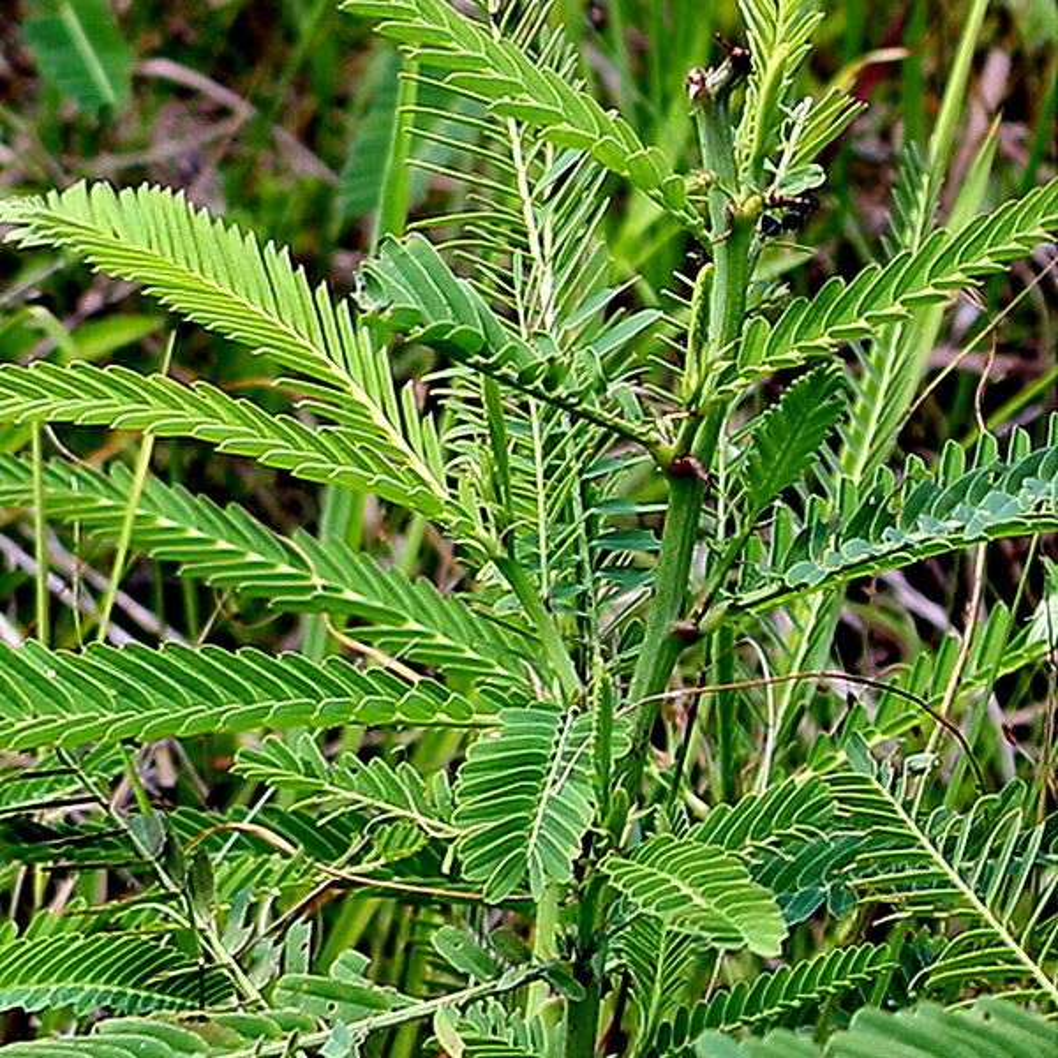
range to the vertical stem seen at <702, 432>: 43.2 cm
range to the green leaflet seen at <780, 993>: 44.3 cm
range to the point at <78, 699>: 43.0 cm
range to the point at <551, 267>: 47.0 cm
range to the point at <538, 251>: 47.3 cm
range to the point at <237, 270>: 43.6 cm
